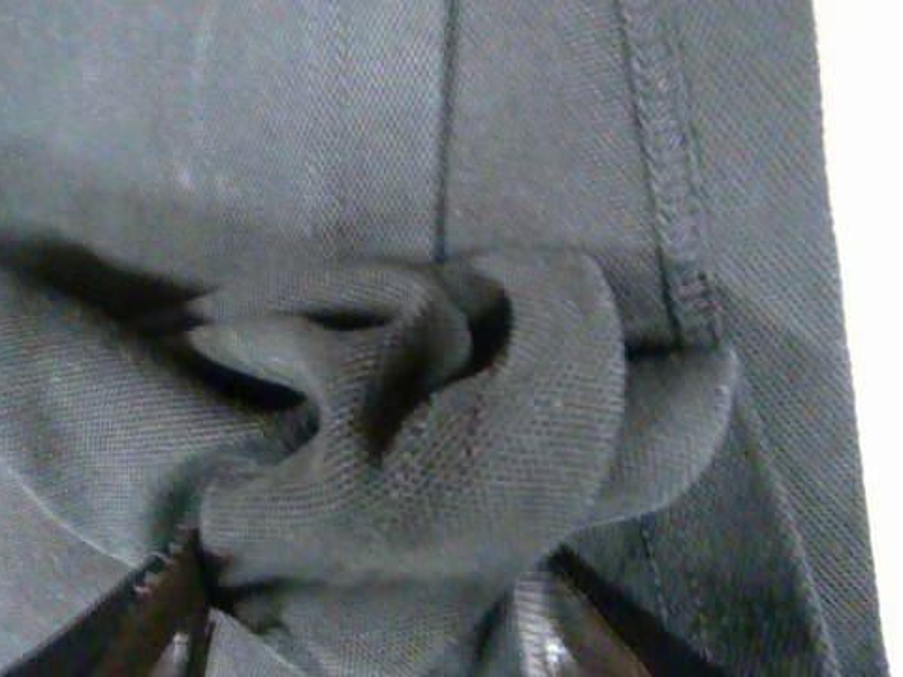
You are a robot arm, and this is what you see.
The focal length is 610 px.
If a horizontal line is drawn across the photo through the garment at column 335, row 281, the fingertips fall below it.
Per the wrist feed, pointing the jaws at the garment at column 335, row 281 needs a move up.
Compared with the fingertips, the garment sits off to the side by 0.6 cm left.
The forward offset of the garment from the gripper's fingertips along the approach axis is 1.3 cm.
